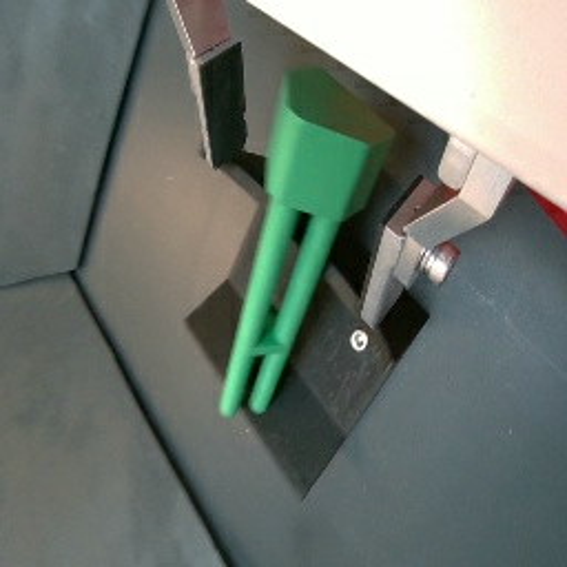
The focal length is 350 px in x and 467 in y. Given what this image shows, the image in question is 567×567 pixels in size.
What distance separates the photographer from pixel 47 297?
379 mm

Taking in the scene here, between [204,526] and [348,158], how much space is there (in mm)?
277

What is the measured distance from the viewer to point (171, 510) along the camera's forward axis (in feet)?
0.985

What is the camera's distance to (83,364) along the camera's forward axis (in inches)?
13.80

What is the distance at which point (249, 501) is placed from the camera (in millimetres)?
277

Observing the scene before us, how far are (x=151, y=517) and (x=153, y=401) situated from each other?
0.249 feet

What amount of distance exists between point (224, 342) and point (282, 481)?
0.092 meters

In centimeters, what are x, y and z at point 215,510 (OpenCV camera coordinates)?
(-5.3, 14.9, 30.0)

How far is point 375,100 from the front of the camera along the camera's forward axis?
19.9 centimetres

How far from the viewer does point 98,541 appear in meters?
0.293

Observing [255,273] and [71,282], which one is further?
[71,282]

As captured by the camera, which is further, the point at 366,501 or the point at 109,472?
the point at 109,472

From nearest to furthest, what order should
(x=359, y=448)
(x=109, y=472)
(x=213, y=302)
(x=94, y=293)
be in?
(x=359, y=448)
(x=213, y=302)
(x=109, y=472)
(x=94, y=293)

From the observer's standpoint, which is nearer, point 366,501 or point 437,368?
point 437,368

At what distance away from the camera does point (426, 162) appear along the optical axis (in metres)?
0.187

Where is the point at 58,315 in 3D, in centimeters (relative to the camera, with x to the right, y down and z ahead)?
(-23.6, 2.6, 37.1)

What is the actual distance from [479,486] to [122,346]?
31.8 cm

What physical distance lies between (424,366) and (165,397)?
23.2 cm

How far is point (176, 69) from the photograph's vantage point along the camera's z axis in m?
0.282

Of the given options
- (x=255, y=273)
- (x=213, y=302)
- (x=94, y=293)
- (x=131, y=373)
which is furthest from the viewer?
(x=94, y=293)

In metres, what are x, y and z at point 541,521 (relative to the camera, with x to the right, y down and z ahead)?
(0.132, 0.090, 0.172)

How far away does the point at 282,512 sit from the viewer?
26.0 cm

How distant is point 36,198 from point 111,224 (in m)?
0.077
